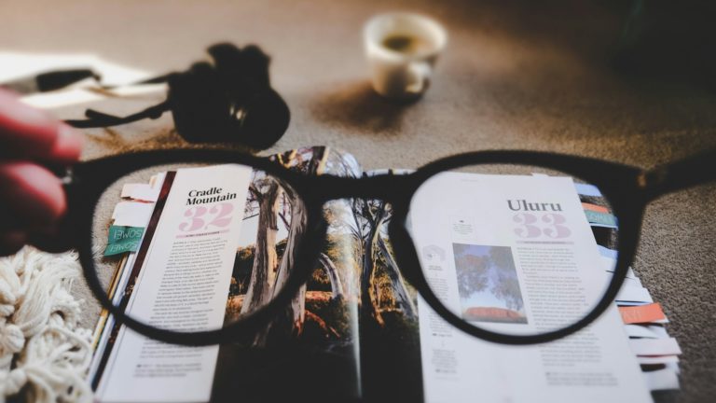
Which of the two, the point at column 667, row 174 or the point at column 646, row 270, is further from the camera?
Answer: The point at column 646, row 270.
depth from camera for the eyeglass nose bridge at column 362, row 187
Roughly is fine. Write numbers in words.
Answer: Twelve centimetres.
does the black eyeglass frame at column 390, row 191 exceed 20 centimetres in distance from the camera
Answer: No.
What's the z-distance of the point at column 501, row 302 from the camera? Roughly is fine. Write numbers in words.
Answer: Thirteen centimetres.
What is the depth value of the point at column 321, row 296? Roughly is fine. Write numbers in words.
Answer: Thirteen centimetres.
